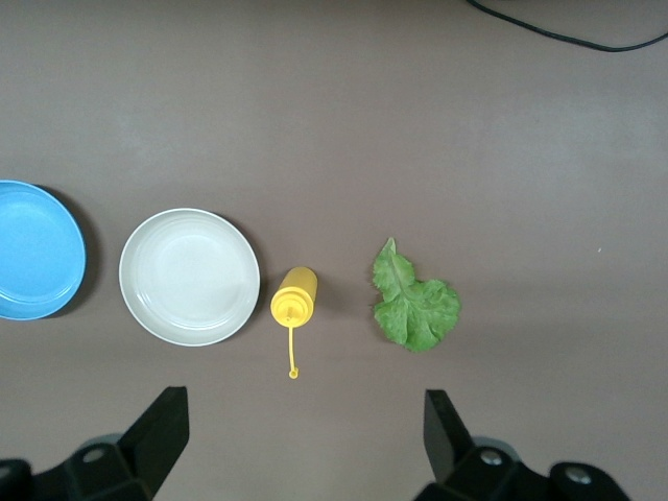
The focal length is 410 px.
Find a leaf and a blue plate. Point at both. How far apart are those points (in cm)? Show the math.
Leaf: at (415, 313), depth ≈ 58.4 cm
Blue plate: at (43, 251), depth ≈ 57.8 cm
Gap in the image plane ≈ 54.6 cm
Depth gap = 58.4 - 57.8 = 0.6 cm
Straight-line distance = sqrt(gap in the image plane^2 + depth gap^2) = sqrt(54.6^2 + 0.6^2) = 54.6 cm
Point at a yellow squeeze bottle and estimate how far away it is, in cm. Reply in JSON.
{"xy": [293, 302], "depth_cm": 44.0}
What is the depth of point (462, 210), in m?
0.574
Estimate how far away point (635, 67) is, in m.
0.542
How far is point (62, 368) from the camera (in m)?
0.613
